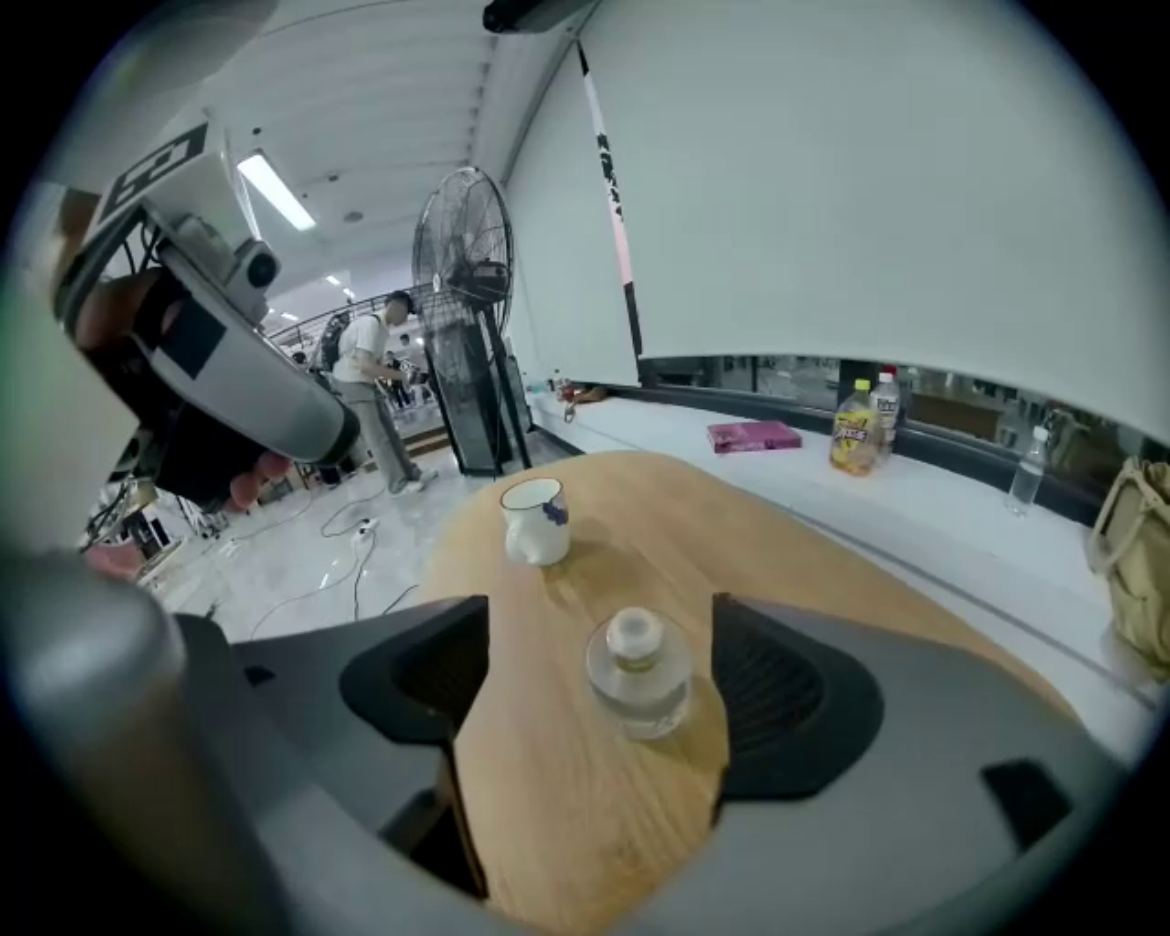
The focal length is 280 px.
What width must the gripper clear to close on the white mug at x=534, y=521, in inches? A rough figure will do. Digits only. 3
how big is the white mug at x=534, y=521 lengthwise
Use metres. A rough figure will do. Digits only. 0.11
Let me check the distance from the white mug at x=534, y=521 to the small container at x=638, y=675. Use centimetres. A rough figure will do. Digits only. 20
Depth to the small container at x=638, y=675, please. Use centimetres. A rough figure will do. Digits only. 13
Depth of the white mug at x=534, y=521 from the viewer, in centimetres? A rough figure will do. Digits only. 30
